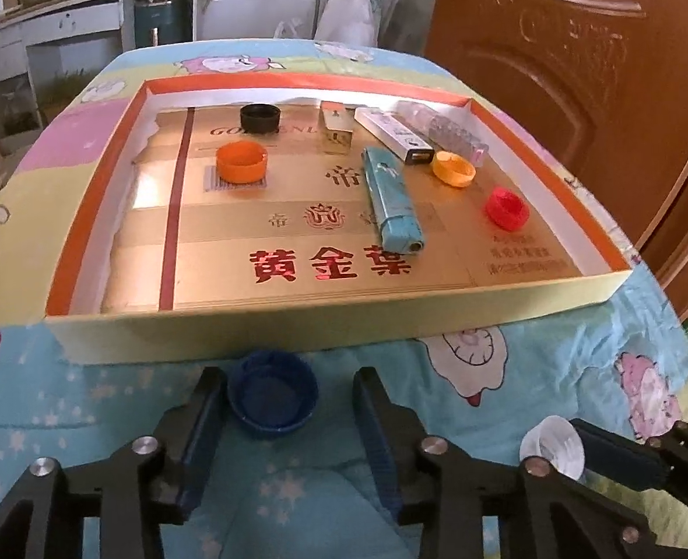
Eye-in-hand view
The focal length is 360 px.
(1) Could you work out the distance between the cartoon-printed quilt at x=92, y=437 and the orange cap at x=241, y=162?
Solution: Somewhere around 15.9 cm.
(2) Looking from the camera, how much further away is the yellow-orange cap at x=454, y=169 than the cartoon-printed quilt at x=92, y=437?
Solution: The yellow-orange cap at x=454, y=169 is 13.8 cm farther back.
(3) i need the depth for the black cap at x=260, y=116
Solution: The depth is 24.4 cm.
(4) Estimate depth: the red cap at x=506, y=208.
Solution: 22.3 cm.
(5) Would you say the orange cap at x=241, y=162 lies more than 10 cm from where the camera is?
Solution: Yes
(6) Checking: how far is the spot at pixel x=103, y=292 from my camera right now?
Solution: That's 12.8 cm.
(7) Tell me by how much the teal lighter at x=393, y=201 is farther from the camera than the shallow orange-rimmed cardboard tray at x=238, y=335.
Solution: 7.1 cm, approximately.
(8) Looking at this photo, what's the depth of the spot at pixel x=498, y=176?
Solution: 26.5 cm.
